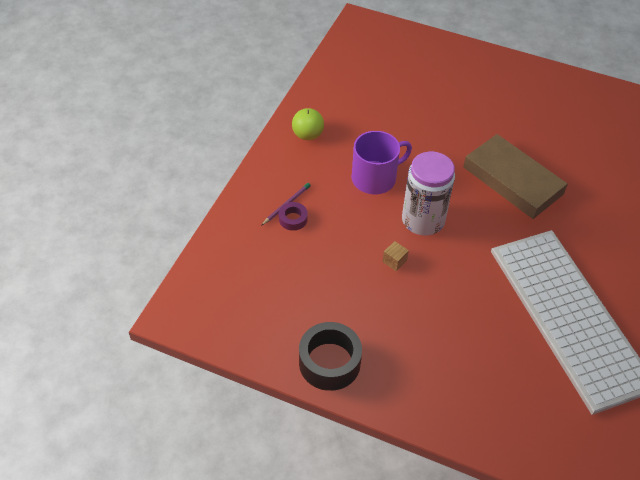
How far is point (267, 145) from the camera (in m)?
1.754

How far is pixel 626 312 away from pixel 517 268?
206mm

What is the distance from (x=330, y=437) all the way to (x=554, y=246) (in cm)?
77.7

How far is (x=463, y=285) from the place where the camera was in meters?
1.547

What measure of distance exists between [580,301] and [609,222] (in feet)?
0.724

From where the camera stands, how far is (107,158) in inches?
102.07

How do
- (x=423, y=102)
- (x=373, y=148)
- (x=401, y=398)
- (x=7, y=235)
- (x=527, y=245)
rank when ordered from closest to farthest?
(x=401, y=398)
(x=527, y=245)
(x=373, y=148)
(x=423, y=102)
(x=7, y=235)

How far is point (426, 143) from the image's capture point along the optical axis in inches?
69.54

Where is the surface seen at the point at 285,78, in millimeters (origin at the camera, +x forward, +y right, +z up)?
(2831, -116, 542)

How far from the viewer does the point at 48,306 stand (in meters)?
2.260

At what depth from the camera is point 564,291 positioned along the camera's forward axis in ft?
4.995

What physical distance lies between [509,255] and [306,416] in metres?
0.757

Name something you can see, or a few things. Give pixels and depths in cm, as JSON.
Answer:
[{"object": "mug", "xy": [377, 152], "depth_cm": 170.6}, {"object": "keyboard", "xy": [572, 320], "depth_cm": 148.5}]

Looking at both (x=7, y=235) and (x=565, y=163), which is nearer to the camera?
(x=565, y=163)

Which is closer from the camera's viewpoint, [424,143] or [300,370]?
[300,370]

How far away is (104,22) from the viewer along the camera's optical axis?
117.79 inches

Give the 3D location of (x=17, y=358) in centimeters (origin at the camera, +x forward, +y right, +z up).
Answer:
(216.2, -77.5, -30.4)

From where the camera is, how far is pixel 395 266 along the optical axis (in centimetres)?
155.4
